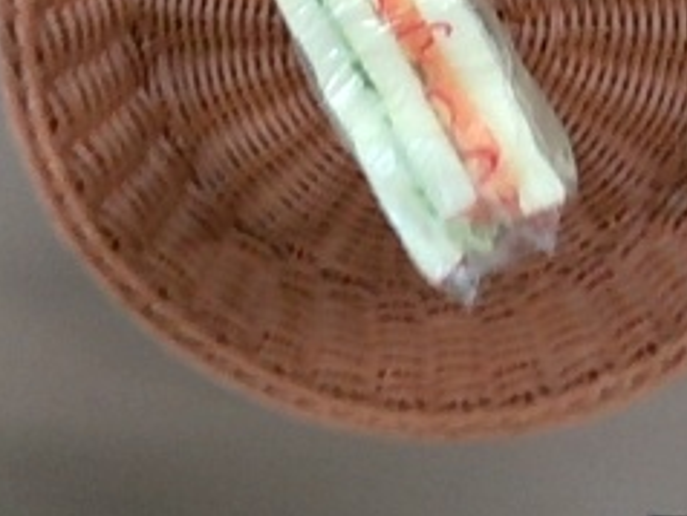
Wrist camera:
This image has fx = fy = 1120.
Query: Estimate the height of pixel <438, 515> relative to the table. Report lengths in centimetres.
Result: It's 0 cm up.
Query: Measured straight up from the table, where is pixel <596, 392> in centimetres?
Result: It's 6 cm up.
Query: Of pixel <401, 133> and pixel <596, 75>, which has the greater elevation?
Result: Pixel <401, 133> is higher.
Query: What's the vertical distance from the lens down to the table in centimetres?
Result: The camera is at 41 cm.
